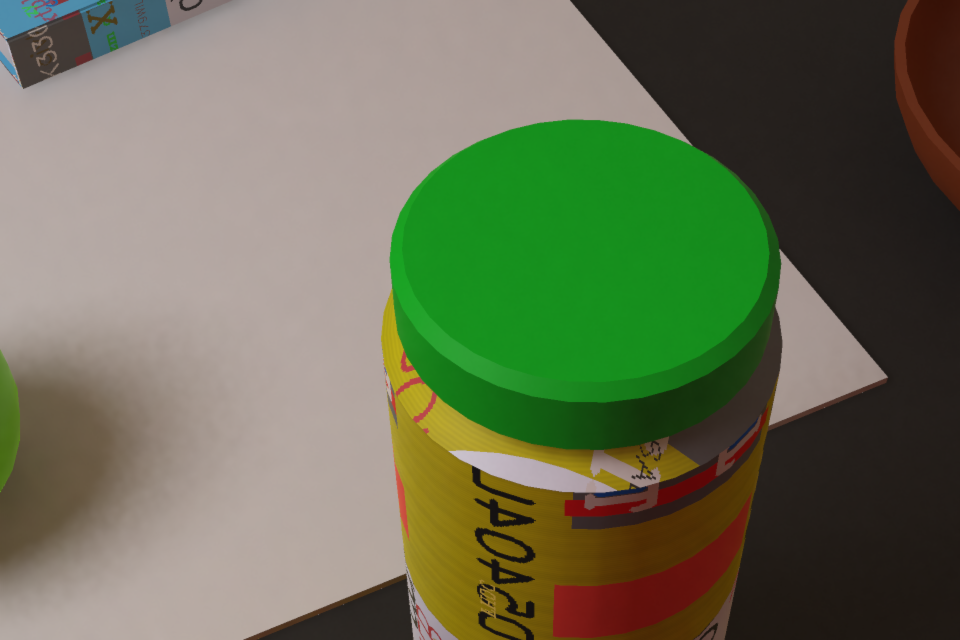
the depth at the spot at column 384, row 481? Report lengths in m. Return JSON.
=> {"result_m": 0.378}
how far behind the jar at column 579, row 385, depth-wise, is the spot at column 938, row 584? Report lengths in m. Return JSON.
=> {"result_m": 0.154}
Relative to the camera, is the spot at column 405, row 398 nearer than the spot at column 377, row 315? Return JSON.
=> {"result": true}
